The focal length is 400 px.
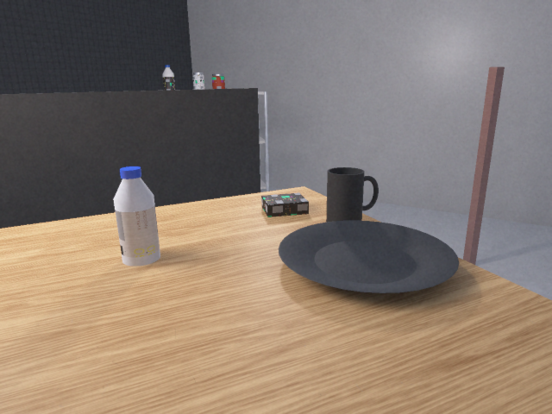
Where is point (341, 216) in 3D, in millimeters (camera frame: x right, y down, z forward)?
(126, 19, 763)

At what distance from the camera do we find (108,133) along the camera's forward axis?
3.731 feet

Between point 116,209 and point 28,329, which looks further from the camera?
point 116,209

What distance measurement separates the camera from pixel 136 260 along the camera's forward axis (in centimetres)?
62.0

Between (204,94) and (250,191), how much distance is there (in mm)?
351

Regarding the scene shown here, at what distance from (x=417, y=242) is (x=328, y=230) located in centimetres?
15.1

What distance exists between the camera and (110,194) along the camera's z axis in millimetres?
1185

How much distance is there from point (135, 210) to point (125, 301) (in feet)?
0.46

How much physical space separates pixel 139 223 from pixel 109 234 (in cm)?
18.8

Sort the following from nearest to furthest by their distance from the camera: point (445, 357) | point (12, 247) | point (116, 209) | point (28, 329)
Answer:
point (445, 357)
point (28, 329)
point (116, 209)
point (12, 247)

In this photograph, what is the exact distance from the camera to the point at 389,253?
645mm

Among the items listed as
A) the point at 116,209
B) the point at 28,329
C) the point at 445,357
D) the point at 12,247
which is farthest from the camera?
the point at 12,247

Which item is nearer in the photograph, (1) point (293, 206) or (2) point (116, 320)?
(2) point (116, 320)

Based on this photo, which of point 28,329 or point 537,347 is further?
point 28,329

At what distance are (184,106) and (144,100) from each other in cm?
11.5

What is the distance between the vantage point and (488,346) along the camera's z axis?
1.394 feet

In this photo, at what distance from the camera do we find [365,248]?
66.3 cm

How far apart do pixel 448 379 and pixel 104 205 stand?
1062 mm

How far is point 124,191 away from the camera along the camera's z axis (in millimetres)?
596

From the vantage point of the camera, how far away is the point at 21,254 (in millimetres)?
675

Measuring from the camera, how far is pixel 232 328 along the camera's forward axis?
0.46 m

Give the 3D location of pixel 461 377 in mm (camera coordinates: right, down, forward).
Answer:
(177, 162, 382)

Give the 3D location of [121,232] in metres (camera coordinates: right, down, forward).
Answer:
(-0.237, 0.039, 0.612)
